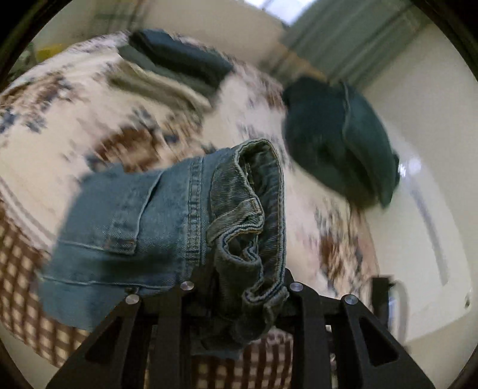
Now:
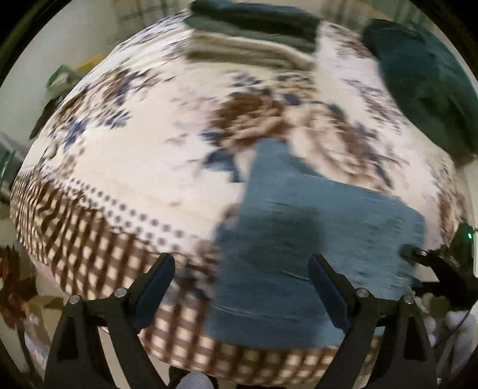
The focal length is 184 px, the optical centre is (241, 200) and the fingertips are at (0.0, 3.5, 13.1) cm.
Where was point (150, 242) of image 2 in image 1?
[29, 237]
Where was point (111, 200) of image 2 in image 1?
[12, 194]
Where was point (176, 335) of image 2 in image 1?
[27, 311]
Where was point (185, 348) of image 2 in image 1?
[34, 327]
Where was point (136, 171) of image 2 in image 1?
[33, 176]
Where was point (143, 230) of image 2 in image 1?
[26, 225]
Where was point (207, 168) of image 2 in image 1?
[79, 186]
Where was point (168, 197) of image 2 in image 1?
[47, 203]
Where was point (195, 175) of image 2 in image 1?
[69, 190]
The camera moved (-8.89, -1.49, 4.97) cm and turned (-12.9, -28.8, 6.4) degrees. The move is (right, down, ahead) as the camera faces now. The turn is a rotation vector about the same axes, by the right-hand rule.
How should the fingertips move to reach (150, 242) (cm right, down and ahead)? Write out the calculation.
Match in image 1: (29, 237)
Lens distortion: too large to triangulate
Depth ≈ 21.6 cm
Right of the camera ≈ -11.9 cm
Down from the camera ≈ 5.5 cm
Offset = (right, down, depth) - fingertips = (-11.9, 5.5, 21.6) - (0.0, 3.5, 13.1) = (-11.9, 2.0, 8.5) cm
Between the fingers? no
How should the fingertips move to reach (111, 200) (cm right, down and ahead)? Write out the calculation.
Match in image 1: (12, 194)
Lens distortion: too large to triangulate
Depth ≈ 23.1 cm
Right of the camera ≈ -19.9 cm
Down from the camera ≈ -0.1 cm
Offset = (right, down, depth) - fingertips = (-19.9, -0.1, 23.1) - (0.0, 3.5, 13.1) = (-19.9, -3.6, 10.0) cm
Between the fingers? no
